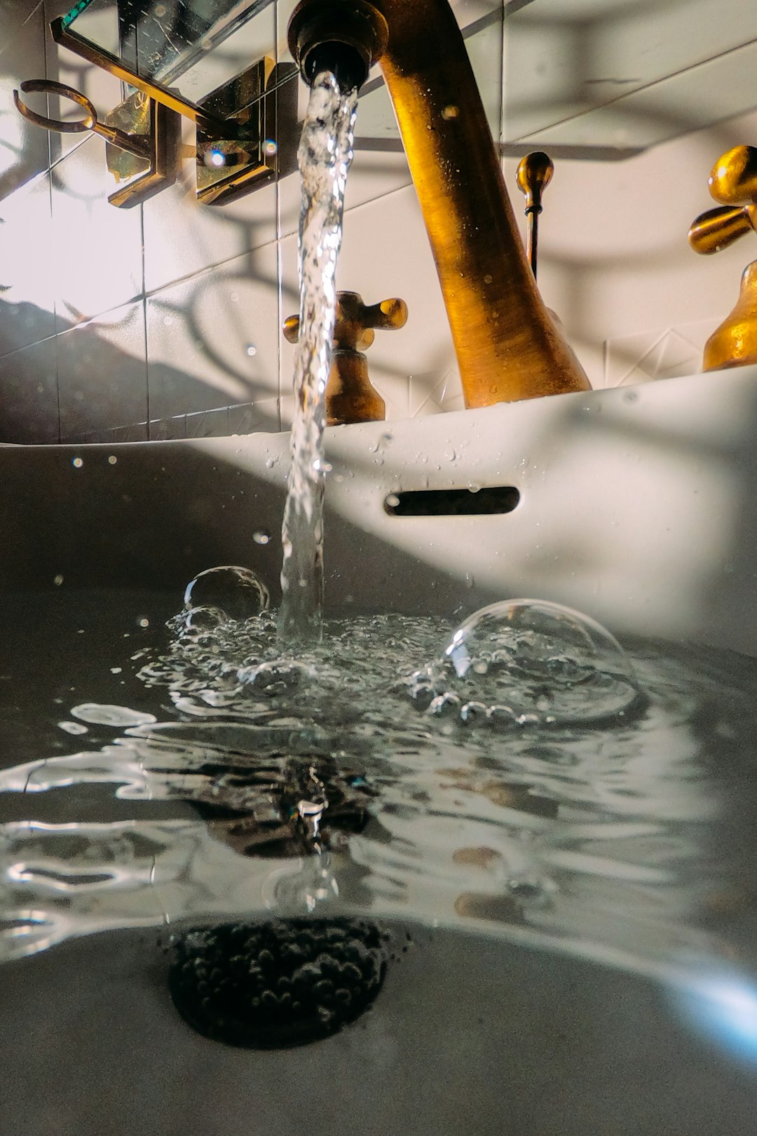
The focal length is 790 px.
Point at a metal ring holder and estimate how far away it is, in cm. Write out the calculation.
Location: (128, 142)
Opposite edges: (23, 82), (175, 172)
Size in pixels = √((175 − 23)² + (172 − 82)²) = 177 px
Actual size ≈ 8.3 cm
Distance from the camera = focal length × actual size ÷ size in pixels = 790 × 8.3 ÷ 177 = 37.0 cm
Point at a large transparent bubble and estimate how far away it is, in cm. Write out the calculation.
Location: (529, 668)
Opposite edges: (415, 672), (631, 670)
Size in pixels = √((631 − 415)² + (672 − 670)²) = 216 px
Actual size ≈ 4.1 cm
Distance from the camera = focal length × actual size ÷ size in pixels = 790 × 4.1 ÷ 216 = 15.0 cm
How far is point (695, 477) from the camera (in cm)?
15.9
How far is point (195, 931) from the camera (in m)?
0.097
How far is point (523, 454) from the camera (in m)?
0.185
